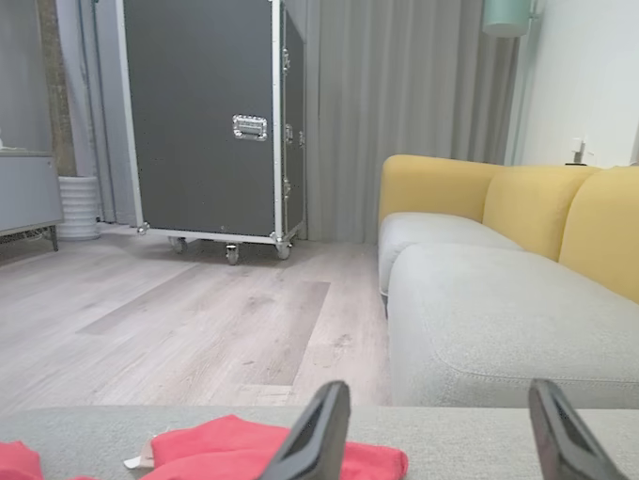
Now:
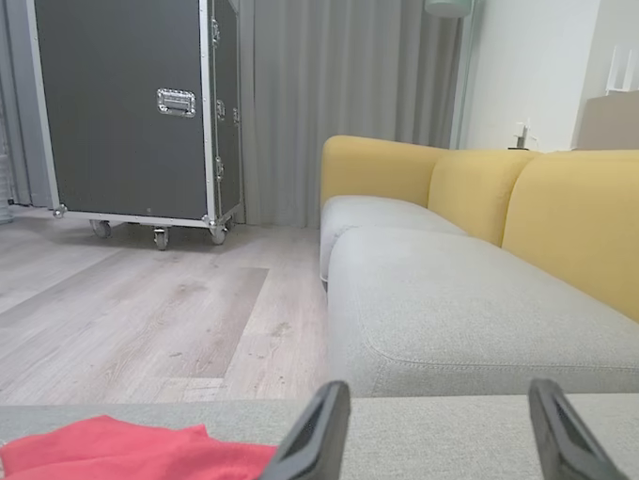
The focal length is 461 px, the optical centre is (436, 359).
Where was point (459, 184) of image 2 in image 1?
[515, 200]
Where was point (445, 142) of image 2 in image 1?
[500, 158]
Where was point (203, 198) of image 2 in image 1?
[271, 216]
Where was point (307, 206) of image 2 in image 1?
[365, 222]
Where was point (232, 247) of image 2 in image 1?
[296, 261]
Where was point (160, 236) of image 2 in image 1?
[231, 252]
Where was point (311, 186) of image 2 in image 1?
[370, 203]
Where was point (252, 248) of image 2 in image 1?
[314, 262]
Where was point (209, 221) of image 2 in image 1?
[276, 238]
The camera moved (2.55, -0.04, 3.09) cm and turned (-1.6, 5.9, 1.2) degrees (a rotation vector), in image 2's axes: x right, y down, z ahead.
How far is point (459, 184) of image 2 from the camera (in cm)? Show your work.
Same point in image 1: (515, 200)
Lens distortion: small
Corrected for the turn = (515, 200) rotated by (1.6, -5.9, -1.2) degrees = (464, 186)
Parallax in x = 464 − 459 = 5 px, too small to triangulate
Estimated depth ≈ 211.6 cm
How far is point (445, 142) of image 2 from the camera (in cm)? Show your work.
Same point in image 1: (500, 158)
Lens distortion: small
Corrected for the turn = (500, 158) rotated by (1.6, -5.9, -1.2) degrees = (448, 143)
Parallax in x = 448 − 445 = 3 px, too small to triangulate
Estimated depth ≈ 344.0 cm
